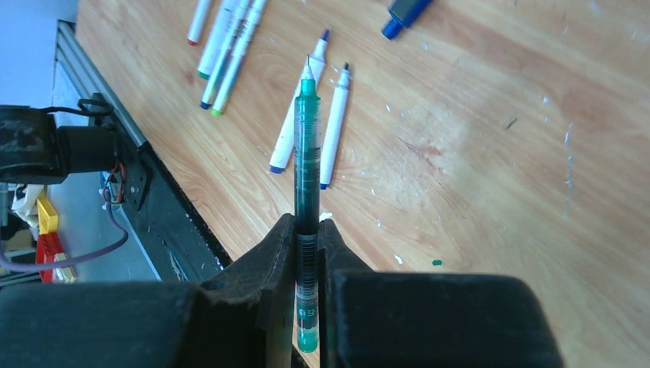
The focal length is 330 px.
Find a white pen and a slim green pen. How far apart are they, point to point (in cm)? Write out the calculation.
White pen: pixel (339, 99), depth ≈ 22.0 cm
Slim green pen: pixel (307, 101), depth ≈ 11.5 cm
Offset in the image plane ≈ 3.2 cm
Depth offset = 22.0 − 11.5 = 10.5 cm
Straight-line distance = √(offset in the image plane² + depth offset²) = √(3.2² + 10.5²) = 11.0 cm
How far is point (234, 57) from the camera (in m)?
0.281
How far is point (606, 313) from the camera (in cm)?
14.9
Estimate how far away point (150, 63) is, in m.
0.391
